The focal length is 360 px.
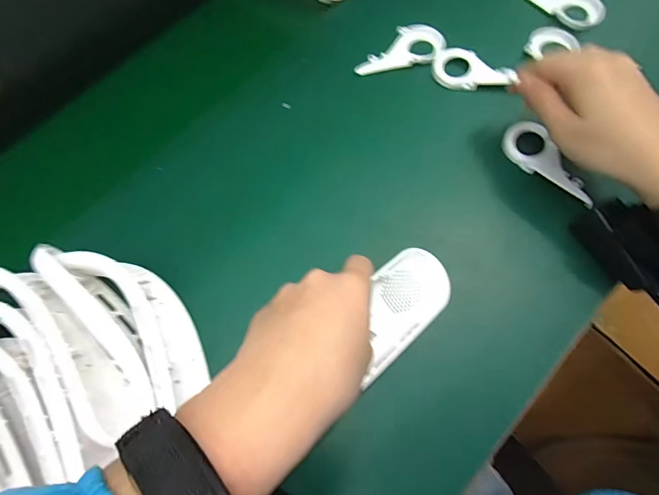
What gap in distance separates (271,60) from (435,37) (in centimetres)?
17.3

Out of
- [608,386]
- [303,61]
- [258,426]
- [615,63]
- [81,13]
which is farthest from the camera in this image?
[81,13]

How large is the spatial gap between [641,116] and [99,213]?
441 mm

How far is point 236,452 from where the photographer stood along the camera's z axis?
140 mm

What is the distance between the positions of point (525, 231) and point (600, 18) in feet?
0.83

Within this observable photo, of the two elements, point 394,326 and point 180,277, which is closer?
point 394,326

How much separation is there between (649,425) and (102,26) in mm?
1735

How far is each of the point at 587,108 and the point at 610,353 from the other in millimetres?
364

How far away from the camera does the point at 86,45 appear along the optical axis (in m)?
1.32

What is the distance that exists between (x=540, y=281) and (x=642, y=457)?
343mm

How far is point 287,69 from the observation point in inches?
15.12

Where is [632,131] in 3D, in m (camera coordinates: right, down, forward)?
(0.201, -0.077, 0.242)

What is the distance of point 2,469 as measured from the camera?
232 millimetres

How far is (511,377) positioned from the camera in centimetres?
28.8

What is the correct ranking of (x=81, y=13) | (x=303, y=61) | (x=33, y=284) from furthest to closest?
(x=81, y=13) → (x=303, y=61) → (x=33, y=284)

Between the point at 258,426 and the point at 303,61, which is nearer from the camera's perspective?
the point at 258,426

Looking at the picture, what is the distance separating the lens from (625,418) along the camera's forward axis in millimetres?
466

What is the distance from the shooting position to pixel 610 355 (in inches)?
18.51

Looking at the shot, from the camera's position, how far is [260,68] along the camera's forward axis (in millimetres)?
384

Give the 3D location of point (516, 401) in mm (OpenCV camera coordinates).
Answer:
(143, 117, 278)

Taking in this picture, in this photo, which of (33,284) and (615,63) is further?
(33,284)

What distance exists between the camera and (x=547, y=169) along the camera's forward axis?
1.075 ft

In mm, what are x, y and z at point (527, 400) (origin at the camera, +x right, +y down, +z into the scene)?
(150, 115, 275)
